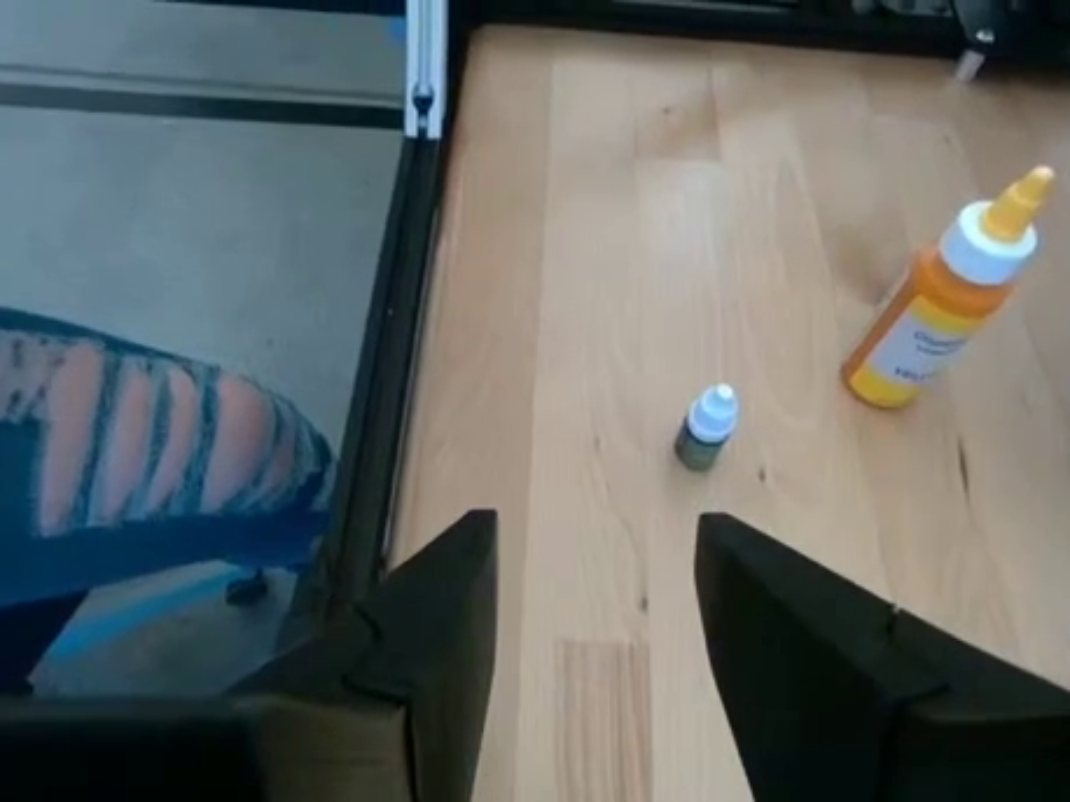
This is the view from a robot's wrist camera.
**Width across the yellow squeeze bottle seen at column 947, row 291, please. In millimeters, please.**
34

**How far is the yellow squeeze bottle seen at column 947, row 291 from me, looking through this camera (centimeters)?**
27.4

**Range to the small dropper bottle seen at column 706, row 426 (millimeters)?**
289

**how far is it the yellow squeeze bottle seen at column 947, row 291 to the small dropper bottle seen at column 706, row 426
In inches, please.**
3.9

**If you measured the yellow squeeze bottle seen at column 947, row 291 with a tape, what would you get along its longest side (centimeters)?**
11.5

